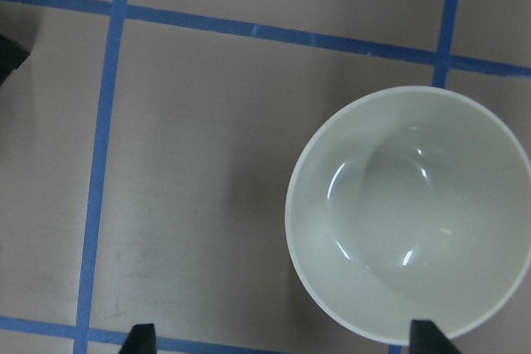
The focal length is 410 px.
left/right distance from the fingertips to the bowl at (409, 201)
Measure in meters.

0.107 m to the right, more or less.

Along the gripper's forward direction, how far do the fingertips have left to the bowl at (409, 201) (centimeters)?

Estimated 15.3 cm.

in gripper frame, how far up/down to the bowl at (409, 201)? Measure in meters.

The gripper should go 0.027 m up.

